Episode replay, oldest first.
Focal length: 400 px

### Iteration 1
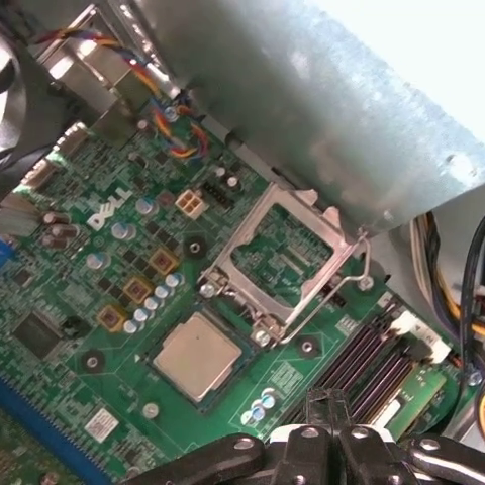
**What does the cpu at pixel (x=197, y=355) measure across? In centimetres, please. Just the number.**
3.5

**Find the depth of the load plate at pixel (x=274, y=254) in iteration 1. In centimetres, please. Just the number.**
20.6


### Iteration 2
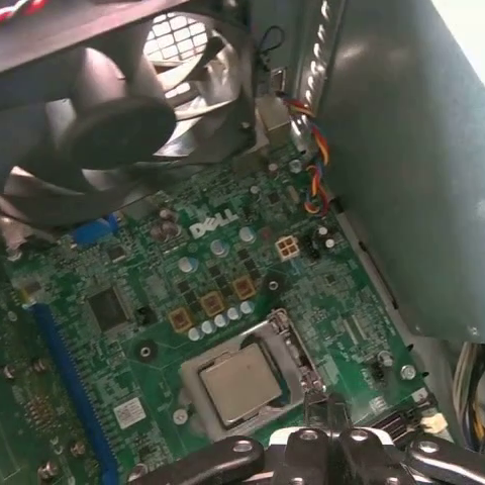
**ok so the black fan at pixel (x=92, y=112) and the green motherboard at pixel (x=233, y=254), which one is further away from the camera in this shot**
green motherboard

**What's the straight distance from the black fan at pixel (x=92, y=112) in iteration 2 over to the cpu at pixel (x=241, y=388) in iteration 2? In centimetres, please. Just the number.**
14.8

